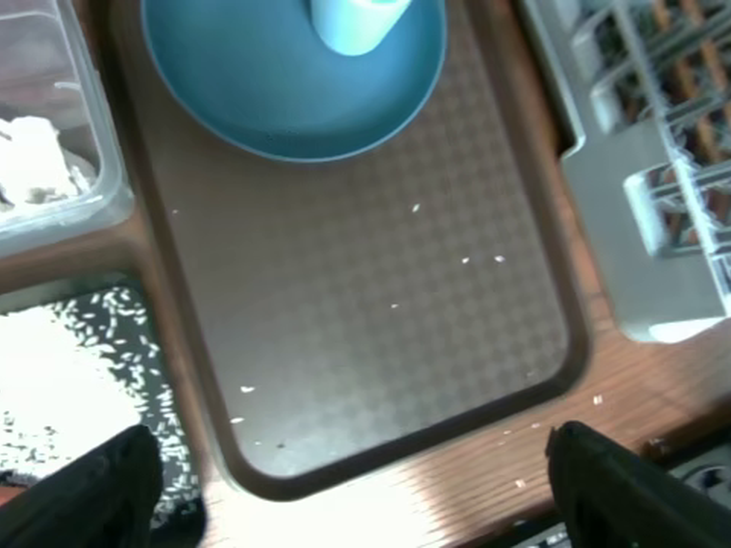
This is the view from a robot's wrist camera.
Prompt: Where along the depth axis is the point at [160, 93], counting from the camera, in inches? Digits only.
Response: 13.7

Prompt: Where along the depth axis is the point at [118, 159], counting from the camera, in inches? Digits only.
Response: 9.8

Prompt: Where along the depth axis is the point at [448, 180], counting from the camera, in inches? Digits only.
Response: 15.4

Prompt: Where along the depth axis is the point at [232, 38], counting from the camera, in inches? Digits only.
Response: 14.2

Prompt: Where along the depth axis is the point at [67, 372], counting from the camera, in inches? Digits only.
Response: 12.6

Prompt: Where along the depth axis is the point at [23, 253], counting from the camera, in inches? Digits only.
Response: 12.7

